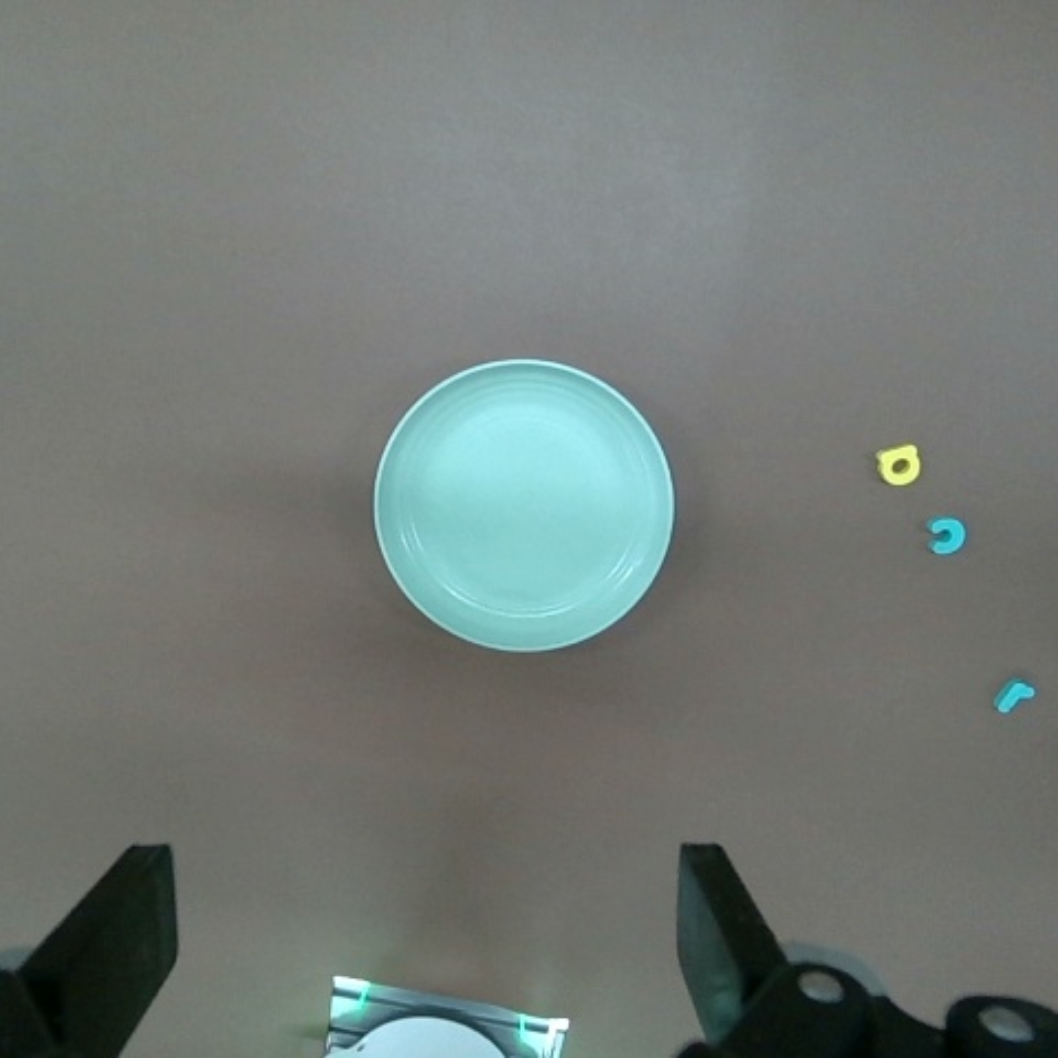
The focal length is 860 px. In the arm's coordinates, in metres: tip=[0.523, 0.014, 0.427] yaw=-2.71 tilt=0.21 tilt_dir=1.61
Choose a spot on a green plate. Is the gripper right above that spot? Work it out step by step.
Green plate: pixel (523, 490)
Going straight down, the gripper lands at: (518, 451)
Offset right in the image ≈ 0.004 m
Offset up in the image ≈ -0.026 m
Image right, in the arm's axes = (cos(yaw), sin(yaw)) = (cos(-2.71), sin(-2.71)) = (-0.908, -0.418)
Image up, in the arm's axes = (-sin(yaw), cos(yaw)) = (0.418, -0.908)
Move = offset right × image right + offset up × image up = 0.004 × (-0.908, -0.418) + (-0.026) × (0.418, -0.908) = (-0.014, 0.022) m
New position = tip + move = (0.523, 0.014) + (-0.014, 0.022) = (0.509, 0.036) m
Distance to move = √((-0.014)² + 0.022²) = 0.026 m
Lined up (within 0.02 m)? 0.026 ≥ 0.02, so no
